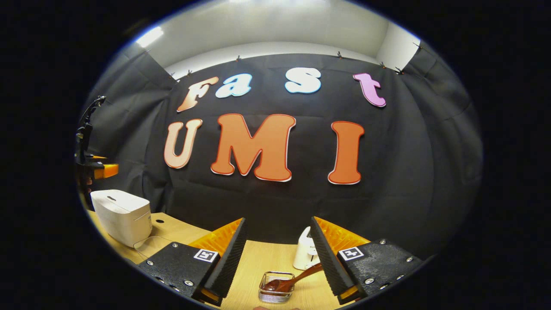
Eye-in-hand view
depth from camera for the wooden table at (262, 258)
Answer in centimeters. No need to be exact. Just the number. 43
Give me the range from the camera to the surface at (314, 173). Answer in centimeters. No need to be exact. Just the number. 55
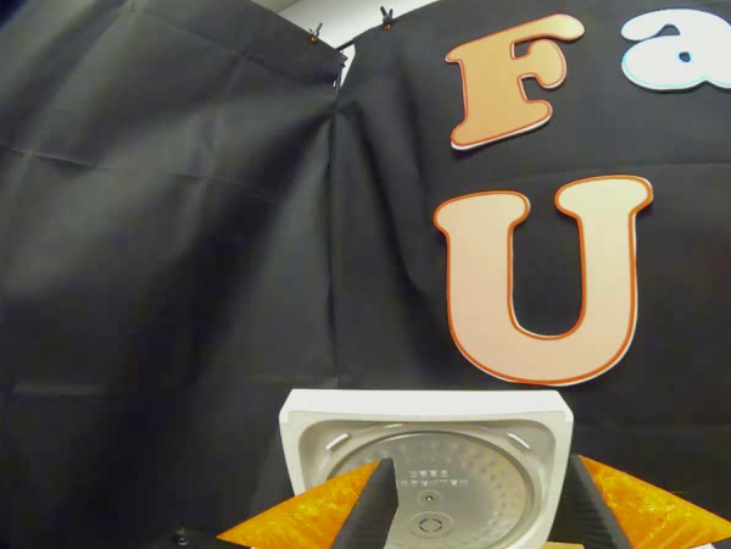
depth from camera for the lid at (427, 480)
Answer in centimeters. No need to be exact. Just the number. 29
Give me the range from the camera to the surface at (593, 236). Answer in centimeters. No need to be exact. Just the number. 44
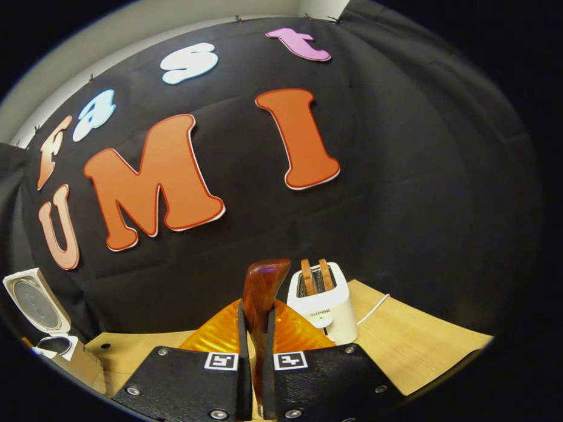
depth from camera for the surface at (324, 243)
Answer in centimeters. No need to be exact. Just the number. 50
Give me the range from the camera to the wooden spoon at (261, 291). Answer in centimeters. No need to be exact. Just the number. 10
